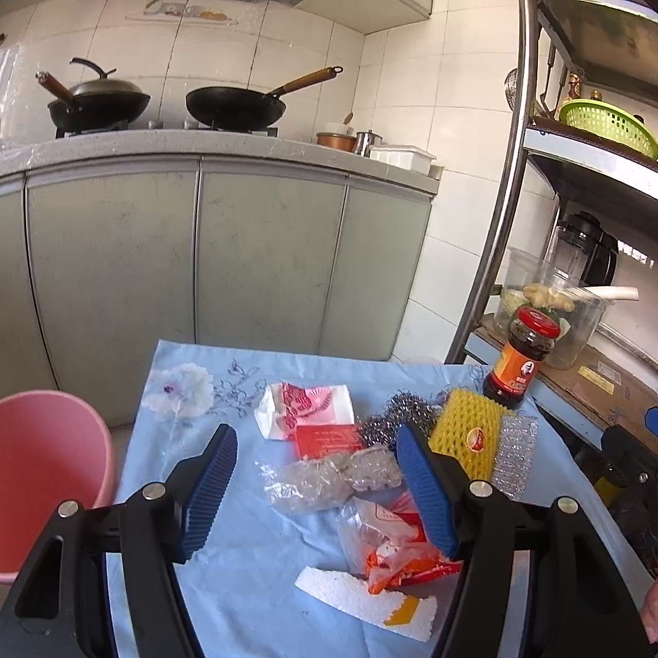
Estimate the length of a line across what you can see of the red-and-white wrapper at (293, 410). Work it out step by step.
Actual size ≈ 9.4 cm
Endpoints: (254, 413), (351, 407)
Size in pixels = √((351 − 254)² + (413 − 407)²) = 97 px
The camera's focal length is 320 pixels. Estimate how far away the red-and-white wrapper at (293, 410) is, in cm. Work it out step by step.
Distance from the camera = focal length × actual size ÷ size in pixels = 320 × 9.4 ÷ 97 = 31.0 cm
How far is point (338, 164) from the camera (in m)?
0.714
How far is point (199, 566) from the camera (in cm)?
16.9
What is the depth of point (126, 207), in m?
0.516
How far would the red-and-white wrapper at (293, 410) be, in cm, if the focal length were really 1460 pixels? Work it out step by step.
Distance from the camera = focal length × actual size ÷ size in pixels = 1460 × 9.4 ÷ 97 = 141.5 cm
